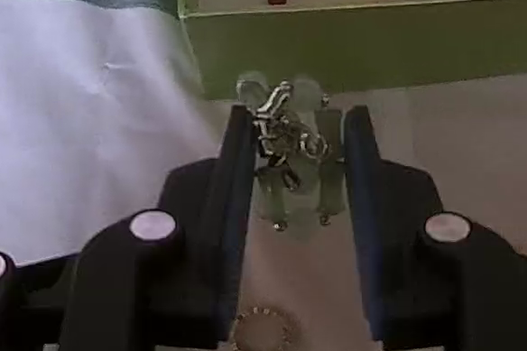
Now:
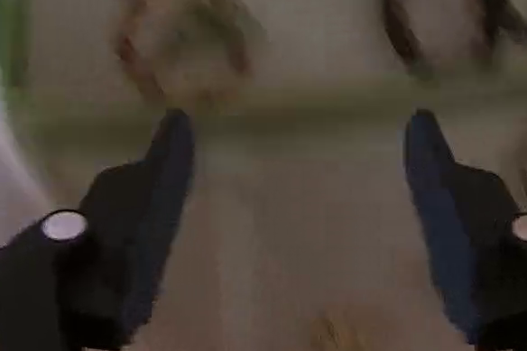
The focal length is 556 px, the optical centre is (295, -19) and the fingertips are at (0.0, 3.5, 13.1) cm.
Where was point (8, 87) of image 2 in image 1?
[181, 21]
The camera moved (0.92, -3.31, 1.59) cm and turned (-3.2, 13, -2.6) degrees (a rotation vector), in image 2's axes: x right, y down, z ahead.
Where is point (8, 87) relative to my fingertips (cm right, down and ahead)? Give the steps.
In image 1: (181, 21)
Lens distortion: too large to triangulate
Depth by eye ~ 12.6 cm
Right of the camera ~ -7.3 cm
Down from the camera ~ 2.7 cm
Offset = (right, down, depth) - fingertips = (-7.3, 2.7, 12.6) - (0.0, 3.5, 13.1) = (-7.3, -0.8, -0.5) cm
Would the fingertips close on that exact spot? no
